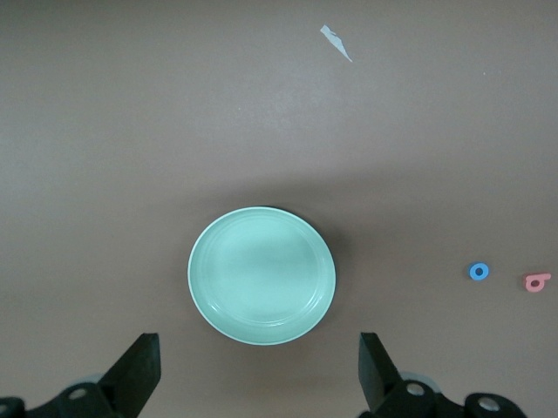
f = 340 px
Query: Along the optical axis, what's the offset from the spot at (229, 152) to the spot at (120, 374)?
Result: Approximately -0.330 m.
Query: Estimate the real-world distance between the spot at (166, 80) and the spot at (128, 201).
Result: Approximately 0.172 m.
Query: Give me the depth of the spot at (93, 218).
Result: Approximately 0.477 m.
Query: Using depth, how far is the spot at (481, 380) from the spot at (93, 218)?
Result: Approximately 0.612 m.
